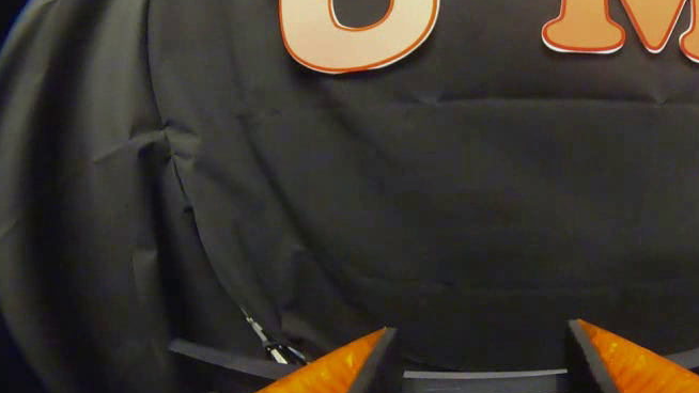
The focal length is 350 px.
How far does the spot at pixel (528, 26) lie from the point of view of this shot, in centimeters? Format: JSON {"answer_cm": 35.8}
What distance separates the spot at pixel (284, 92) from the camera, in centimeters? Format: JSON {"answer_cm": 57.1}
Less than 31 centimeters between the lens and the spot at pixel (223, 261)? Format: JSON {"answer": false}
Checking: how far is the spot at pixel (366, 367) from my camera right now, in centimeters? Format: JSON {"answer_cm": 11.7}
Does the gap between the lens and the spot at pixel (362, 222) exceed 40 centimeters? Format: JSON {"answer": true}
